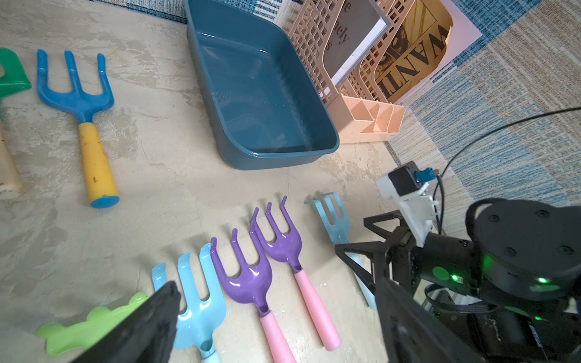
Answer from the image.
distance from the point at (43, 239) to the point at (119, 216) (millimeters)? Leave out the unit. -> 60
Where along the depth axis is the point at (77, 255), counting from the camera (millimeters)? Leave out the unit. -> 204
Who is nearer to the camera, the point at (345, 17) or the point at (312, 292)? -> point at (312, 292)
Which of the point at (356, 254) and the point at (43, 239) is at the greater distance from the camera? -> point at (356, 254)
Tell me how far into the scene the point at (119, 216) sits, measured from the camera. (in millimeters) Leave out the unit. -> 236
Next, the distance between the point at (345, 17) and the point at (71, 70). (in millimeters) Leave out the unit. -> 503
